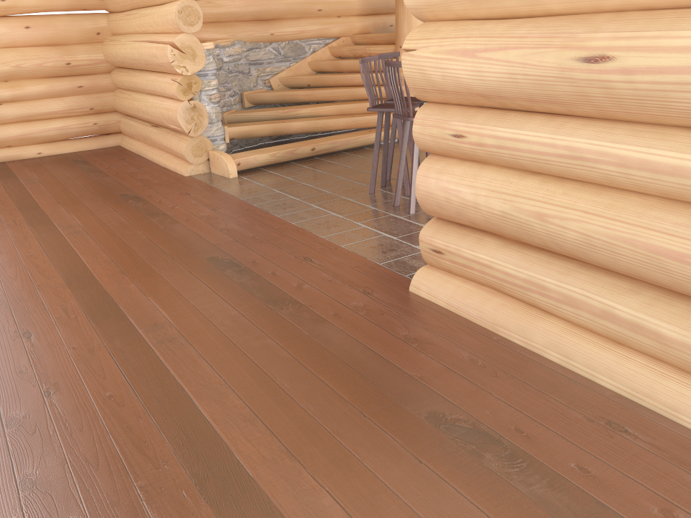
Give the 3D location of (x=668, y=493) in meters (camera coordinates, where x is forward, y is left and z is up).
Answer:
(2.28, -1.17, -0.85)

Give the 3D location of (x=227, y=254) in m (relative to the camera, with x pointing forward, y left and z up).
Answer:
(4.99, 0.92, 0.03)

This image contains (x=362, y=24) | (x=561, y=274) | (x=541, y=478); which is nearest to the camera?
(x=541, y=478)

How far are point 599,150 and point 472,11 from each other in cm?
112

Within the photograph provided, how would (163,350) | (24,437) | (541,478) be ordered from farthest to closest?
(163,350) > (24,437) > (541,478)

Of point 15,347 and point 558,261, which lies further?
point 15,347

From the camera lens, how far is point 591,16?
2.79 metres

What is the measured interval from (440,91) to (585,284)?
1.35m

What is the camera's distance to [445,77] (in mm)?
3457

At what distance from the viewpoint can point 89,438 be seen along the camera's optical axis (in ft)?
9.22

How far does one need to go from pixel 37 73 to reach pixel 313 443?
8.63 m

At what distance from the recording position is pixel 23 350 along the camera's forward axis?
365cm

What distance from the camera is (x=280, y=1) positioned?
9.01 m

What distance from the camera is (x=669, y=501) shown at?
2.24 m

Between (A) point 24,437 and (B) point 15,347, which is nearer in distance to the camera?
(A) point 24,437

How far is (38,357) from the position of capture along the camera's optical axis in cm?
356

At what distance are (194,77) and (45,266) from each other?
3.37 metres

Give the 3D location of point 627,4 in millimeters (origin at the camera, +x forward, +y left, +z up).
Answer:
(2661, -1184, 1068)

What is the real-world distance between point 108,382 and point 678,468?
2630 mm

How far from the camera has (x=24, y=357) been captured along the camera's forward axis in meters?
3.57

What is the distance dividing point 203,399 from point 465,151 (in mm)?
1912

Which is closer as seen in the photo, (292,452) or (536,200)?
(292,452)

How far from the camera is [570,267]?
316cm
